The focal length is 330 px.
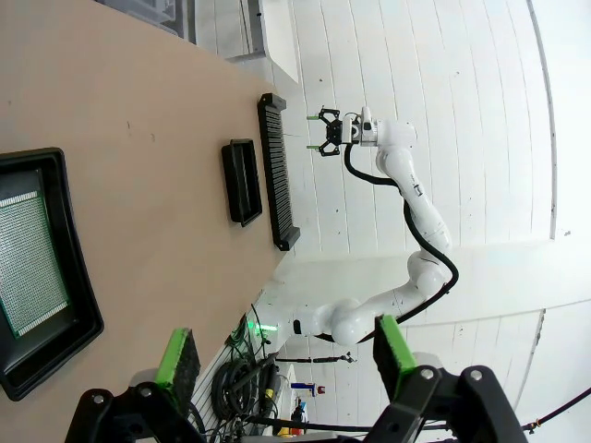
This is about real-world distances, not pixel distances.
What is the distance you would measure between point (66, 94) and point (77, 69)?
0.035 metres

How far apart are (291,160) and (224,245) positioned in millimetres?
1529

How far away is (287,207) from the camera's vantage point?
1117 millimetres

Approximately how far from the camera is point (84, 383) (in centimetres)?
28.1

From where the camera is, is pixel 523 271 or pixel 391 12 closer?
pixel 391 12

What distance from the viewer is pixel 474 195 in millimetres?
1885

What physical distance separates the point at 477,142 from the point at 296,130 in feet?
3.780

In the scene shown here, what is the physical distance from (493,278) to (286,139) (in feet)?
5.472

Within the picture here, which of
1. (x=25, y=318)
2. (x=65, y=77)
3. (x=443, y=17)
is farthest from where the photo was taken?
(x=443, y=17)

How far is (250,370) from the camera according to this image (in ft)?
3.383

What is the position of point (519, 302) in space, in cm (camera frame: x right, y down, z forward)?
(159.9, 54.3, 194.8)

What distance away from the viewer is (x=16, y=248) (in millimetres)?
225

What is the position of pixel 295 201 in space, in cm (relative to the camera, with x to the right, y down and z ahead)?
(1.0, -15.7, 219.5)

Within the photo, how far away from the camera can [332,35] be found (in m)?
1.868

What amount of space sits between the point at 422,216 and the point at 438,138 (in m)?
1.151

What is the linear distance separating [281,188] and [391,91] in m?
1.246

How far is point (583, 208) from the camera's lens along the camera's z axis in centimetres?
170.8

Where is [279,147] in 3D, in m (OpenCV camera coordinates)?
(-0.045, -0.251, 1.053)

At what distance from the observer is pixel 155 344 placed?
1.380 ft

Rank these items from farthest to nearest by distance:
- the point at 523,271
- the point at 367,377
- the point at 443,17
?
the point at 367,377 > the point at 523,271 > the point at 443,17

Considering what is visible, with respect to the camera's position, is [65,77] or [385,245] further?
[385,245]

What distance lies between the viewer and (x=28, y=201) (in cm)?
24.0

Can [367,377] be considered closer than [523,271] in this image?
No
